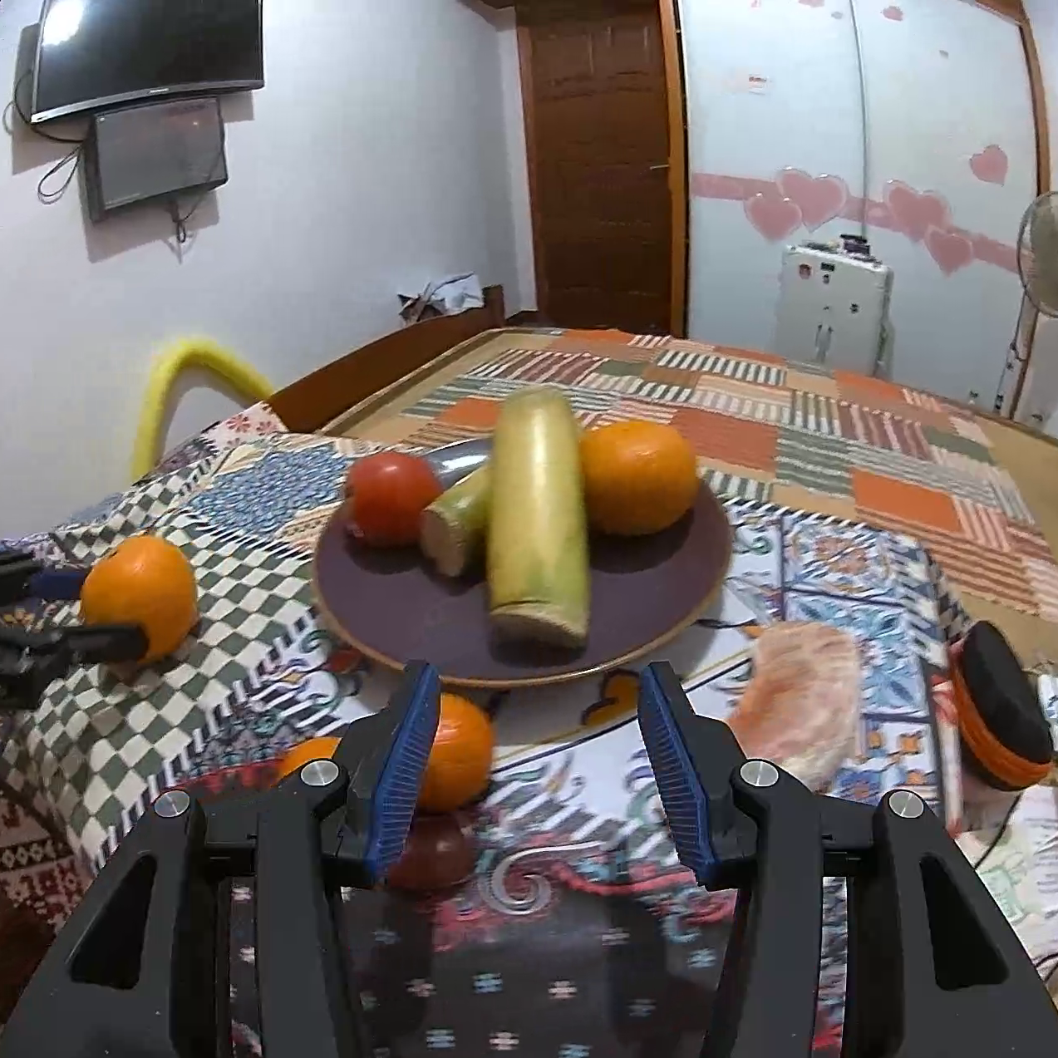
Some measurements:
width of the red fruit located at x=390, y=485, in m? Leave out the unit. 0.041
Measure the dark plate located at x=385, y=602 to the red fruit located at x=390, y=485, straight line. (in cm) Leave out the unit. 5.2
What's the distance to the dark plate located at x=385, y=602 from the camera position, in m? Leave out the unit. 0.215
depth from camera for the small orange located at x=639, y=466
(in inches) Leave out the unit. 8.4
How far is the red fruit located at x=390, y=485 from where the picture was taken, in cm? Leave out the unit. 22.4
